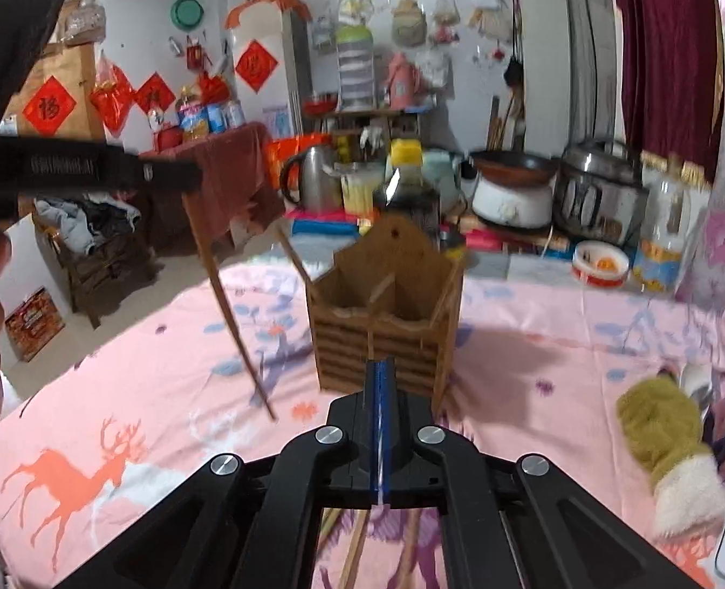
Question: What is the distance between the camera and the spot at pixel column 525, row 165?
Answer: About 80.3 cm.

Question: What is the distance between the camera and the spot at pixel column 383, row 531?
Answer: About 22.5 cm.

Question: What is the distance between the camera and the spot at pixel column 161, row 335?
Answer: About 49.7 cm.

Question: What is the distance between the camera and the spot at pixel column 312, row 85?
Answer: About 225.8 cm.

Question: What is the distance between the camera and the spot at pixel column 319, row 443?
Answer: About 7.9 cm.

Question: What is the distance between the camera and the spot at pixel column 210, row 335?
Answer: About 49.3 cm.

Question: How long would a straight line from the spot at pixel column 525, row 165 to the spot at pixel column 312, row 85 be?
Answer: roughly 214.2 cm

